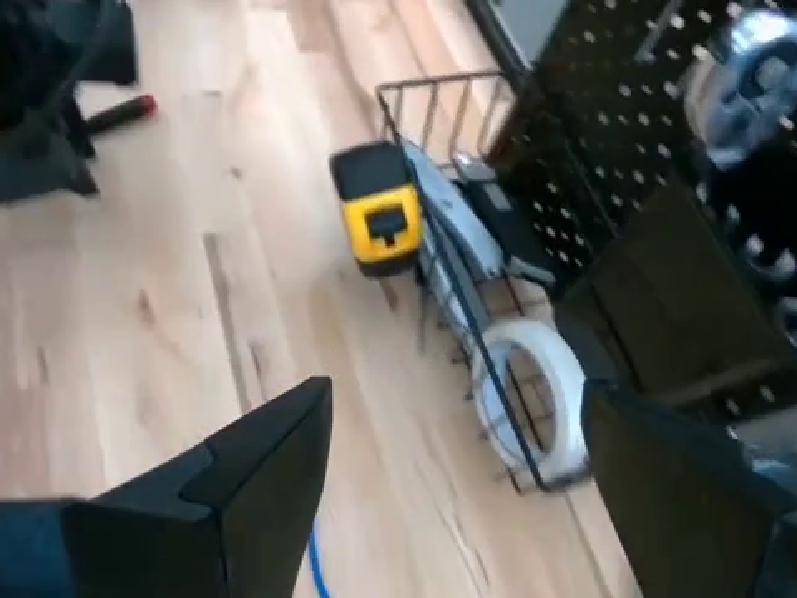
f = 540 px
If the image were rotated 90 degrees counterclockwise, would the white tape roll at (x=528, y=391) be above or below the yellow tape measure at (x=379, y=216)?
above
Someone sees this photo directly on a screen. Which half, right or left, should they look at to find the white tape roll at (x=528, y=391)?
right
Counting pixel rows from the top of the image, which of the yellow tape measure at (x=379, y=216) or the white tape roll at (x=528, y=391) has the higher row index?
the white tape roll
